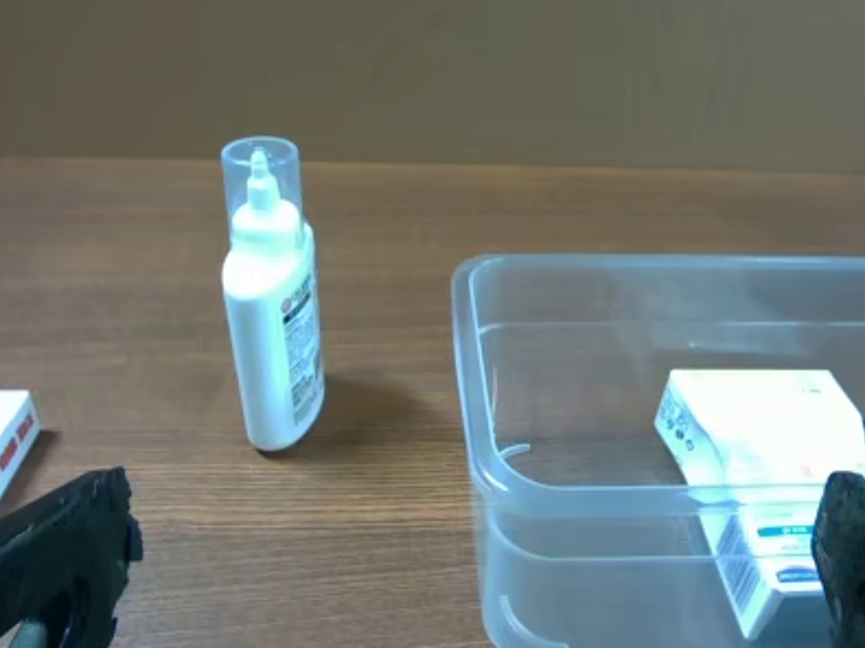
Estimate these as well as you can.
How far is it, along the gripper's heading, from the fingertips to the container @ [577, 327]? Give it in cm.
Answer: Around 19.8cm
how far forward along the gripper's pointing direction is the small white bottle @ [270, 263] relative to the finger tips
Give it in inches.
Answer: Around 7.3in
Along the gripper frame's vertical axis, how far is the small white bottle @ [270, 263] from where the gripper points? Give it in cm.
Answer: Down: 5.7cm
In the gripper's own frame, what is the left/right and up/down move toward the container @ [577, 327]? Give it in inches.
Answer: Right: 1.7in, then down: 3.7in
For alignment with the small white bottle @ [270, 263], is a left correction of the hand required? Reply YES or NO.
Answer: YES
